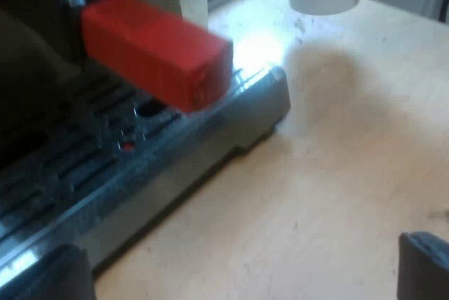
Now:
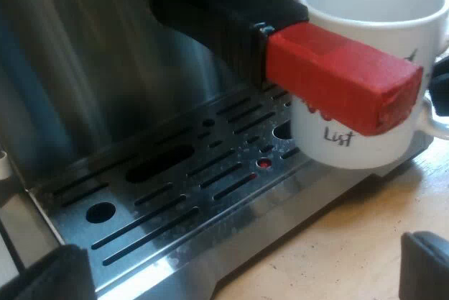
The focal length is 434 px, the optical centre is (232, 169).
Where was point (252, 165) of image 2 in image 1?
[114, 148]
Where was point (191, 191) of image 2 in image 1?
[47, 183]
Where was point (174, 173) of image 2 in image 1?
[26, 164]
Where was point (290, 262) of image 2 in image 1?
[164, 242]
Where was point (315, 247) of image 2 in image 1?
[188, 224]
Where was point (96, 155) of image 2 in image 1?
out of view
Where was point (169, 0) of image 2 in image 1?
out of view
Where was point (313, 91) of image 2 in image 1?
[131, 69]
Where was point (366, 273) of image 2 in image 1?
[238, 241]
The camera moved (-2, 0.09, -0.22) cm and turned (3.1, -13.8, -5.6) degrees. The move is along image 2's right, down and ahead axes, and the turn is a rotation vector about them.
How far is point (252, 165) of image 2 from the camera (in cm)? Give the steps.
Match in image 1: (114, 148)
Lens distortion: small
Corrected for the turn = (114, 148) rotated by (-3.1, 13.8, 5.6) degrees = (223, 166)
Parallax in x = 223 − 252 = -29 px
Pixels from centre = 223 − 232 = -9 px
Depth = (focal length × move right − pixels from centre × move ahead) ÷ parallax = (434 × (-2) − (-9) × (-0.22)) ÷ (-29) = (-868 − 1.98) ÷ (-29) = -869.98 ÷ (-29) = 30.0 cm
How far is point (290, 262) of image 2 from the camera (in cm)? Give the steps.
Match in image 1: (164, 242)
Lens distortion: small
Corrected for the turn = (164, 242) rotated by (-3.1, 13.8, 5.6) degrees = (261, 264)
Parallax in x = 261 − 290 = -29 px
Pixels from centre = 261 − 232 = 29 px
Depth = (focal length × move right − pixels from centre × move ahead) ÷ parallax = (434 × (-2) − 29 × (-0.22)) ÷ (-29) = (-868 − (-6.38)) ÷ (-29) = -861.62 ÷ (-29) = 29.7 cm
